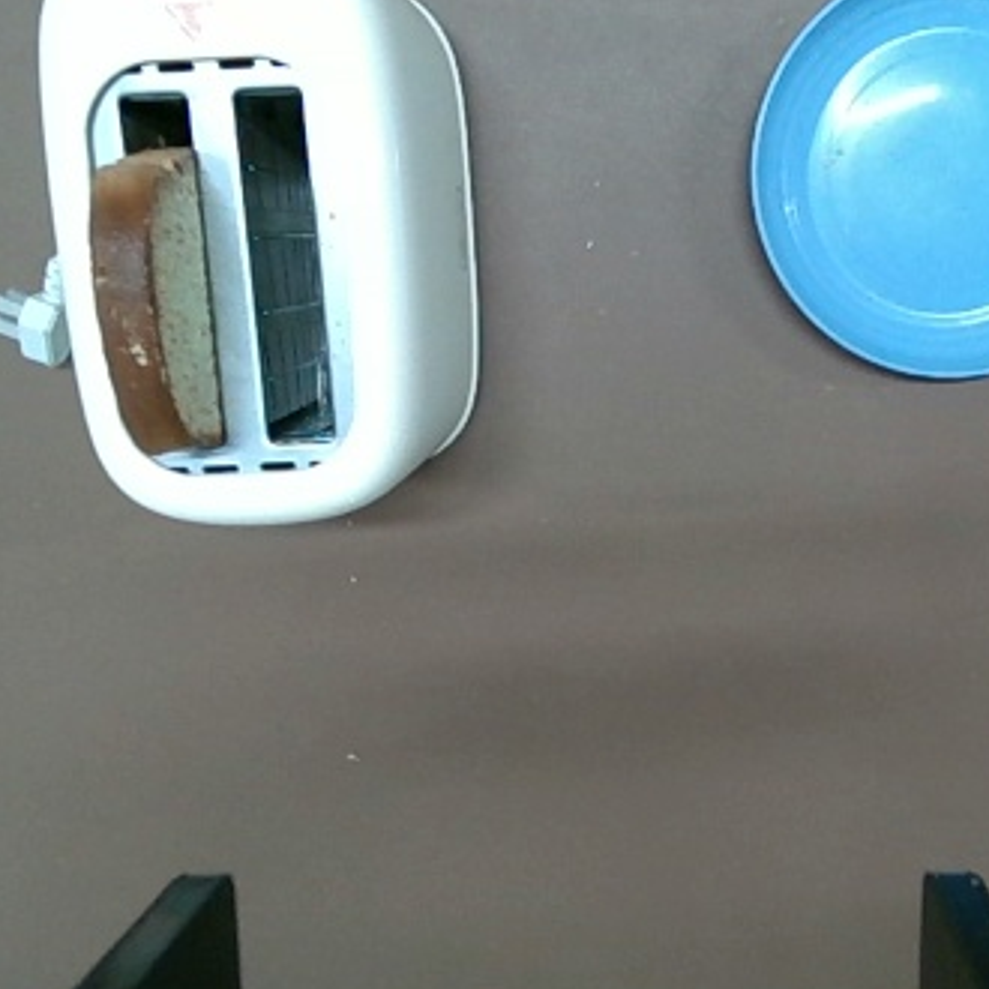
In the gripper's forward direction, the gap from the tips to the bread slice at <145, 208> measures 221mm.
The TCP, moving up or down in the tool frame to center on the bread slice at <145, 208>, needs to go 125mm up.
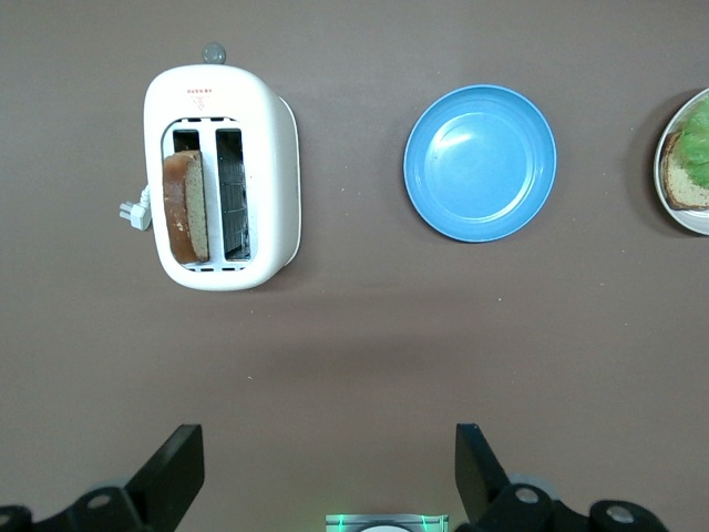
In the gripper's forward direction, the gap from the tips to the slice at <183, 182> measures 216mm.
The TCP, moving up or down in the tool frame to center on the slice at <183, 182>, needs to go 120mm up.
